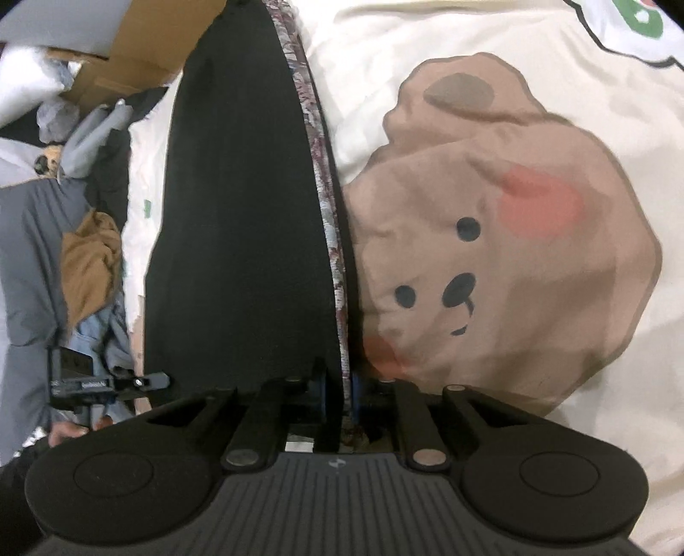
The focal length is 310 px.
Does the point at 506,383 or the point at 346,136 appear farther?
the point at 346,136

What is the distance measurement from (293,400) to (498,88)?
15.5 centimetres

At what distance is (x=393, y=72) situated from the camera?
15.1 centimetres

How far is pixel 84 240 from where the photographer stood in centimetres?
63.9

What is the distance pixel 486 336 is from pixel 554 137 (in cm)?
8.9

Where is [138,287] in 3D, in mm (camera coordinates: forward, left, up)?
(507, 378, 3)

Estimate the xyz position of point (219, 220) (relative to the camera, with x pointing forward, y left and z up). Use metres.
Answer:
(0.226, 0.092, 0.052)

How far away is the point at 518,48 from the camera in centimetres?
10.2

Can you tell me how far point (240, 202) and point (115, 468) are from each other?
19.2 cm

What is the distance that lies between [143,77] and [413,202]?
0.96 metres

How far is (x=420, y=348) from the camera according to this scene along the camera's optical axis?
136mm

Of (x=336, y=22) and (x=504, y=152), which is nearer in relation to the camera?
(x=504, y=152)

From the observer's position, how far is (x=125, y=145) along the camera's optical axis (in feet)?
1.90

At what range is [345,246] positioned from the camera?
153 millimetres

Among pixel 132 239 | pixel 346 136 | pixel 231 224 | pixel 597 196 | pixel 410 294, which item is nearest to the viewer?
pixel 597 196

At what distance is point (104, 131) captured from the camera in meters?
0.58

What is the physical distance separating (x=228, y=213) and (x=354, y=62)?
0.461 ft

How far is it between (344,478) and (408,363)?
95mm

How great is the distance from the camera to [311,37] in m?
0.20

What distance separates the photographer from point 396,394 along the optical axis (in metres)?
0.09

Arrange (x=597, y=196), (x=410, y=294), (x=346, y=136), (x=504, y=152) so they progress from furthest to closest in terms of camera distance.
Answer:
(x=346, y=136)
(x=410, y=294)
(x=504, y=152)
(x=597, y=196)

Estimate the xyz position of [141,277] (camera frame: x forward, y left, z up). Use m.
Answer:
(0.498, 0.365, 0.021)

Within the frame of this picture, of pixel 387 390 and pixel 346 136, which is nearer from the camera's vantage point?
pixel 387 390
